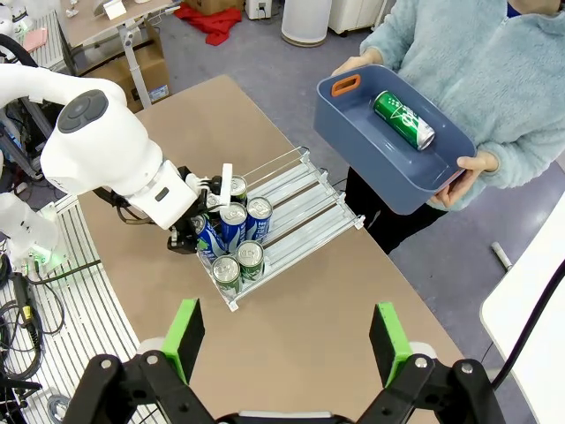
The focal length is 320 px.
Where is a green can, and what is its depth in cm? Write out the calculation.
Position in the image: (250, 253)
Edge pixels: (238, 261), (263, 261)
Span in the image = 263 - 238 = 25 px
Physical span ≈ 4.5 cm
Depth = focal length × physical span / span in the image = 320 × 4.5 / 25 = 57.6 cm
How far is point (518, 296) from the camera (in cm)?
72.3
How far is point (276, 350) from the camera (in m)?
0.639
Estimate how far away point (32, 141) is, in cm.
155.4
